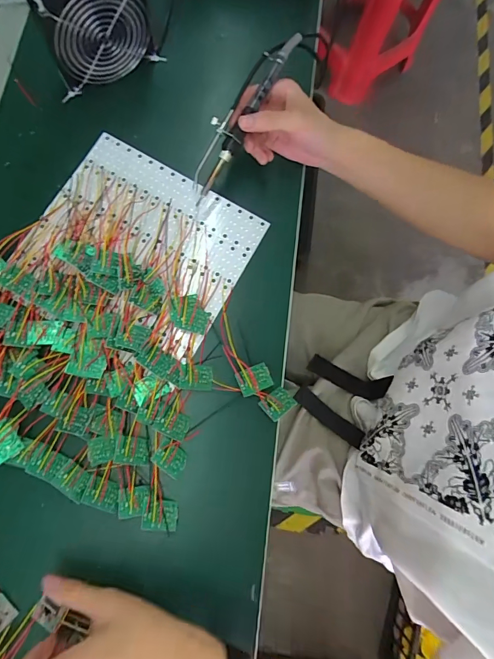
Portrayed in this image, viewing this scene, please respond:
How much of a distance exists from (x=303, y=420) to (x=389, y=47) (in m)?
1.492

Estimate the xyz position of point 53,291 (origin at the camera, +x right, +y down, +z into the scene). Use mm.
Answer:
(-212, -44, 387)

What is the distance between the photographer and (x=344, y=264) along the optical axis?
1.232m

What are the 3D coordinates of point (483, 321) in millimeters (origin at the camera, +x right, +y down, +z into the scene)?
(224, -10, 367)

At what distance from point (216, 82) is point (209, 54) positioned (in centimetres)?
3.4

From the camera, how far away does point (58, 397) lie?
37.8 centimetres

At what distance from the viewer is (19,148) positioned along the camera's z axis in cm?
42.4

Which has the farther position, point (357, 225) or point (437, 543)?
point (357, 225)

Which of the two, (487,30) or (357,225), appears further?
(487,30)

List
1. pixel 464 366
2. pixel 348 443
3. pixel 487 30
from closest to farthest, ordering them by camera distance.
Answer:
1. pixel 464 366
2. pixel 348 443
3. pixel 487 30

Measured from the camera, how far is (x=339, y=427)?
20.83 inches

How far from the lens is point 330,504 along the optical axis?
52.2cm

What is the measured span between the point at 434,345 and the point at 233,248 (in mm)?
248

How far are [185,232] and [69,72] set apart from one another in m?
0.238

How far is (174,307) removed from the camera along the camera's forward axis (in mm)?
400

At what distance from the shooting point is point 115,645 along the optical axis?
12.23 inches

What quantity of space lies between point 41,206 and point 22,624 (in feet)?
1.462

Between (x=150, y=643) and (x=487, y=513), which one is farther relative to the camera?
(x=150, y=643)

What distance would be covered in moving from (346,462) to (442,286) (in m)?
0.987

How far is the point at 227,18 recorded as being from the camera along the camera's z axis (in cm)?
56.1

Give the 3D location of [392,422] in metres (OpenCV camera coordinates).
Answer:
(0.155, 0.096, 0.417)

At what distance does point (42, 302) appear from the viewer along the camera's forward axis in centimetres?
38.4

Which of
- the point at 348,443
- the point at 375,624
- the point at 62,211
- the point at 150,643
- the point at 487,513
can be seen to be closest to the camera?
the point at 487,513
